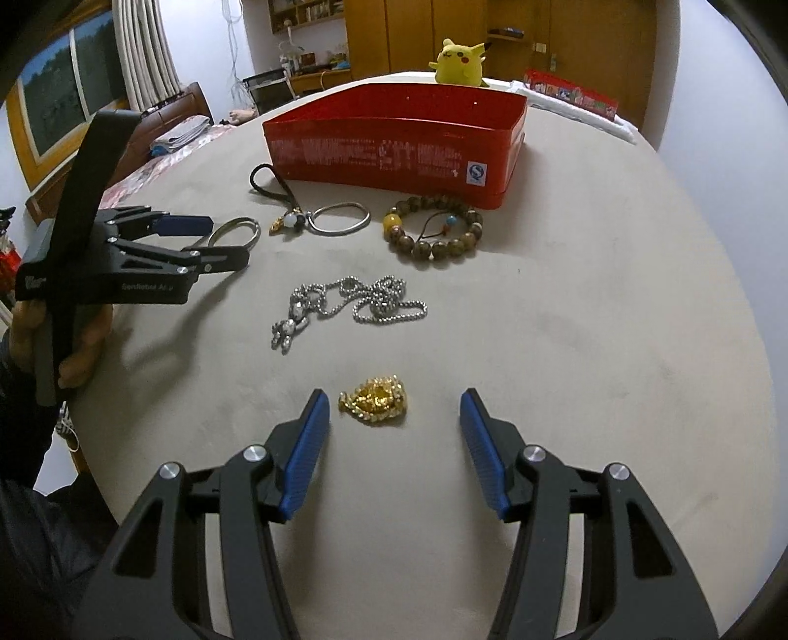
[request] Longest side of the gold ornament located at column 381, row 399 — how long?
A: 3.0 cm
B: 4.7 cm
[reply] A
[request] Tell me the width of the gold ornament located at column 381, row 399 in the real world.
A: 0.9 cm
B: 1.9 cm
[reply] B
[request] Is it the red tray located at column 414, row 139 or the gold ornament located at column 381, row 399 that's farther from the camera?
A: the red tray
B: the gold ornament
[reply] A
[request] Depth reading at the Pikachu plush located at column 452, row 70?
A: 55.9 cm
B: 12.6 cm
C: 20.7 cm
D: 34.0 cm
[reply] A
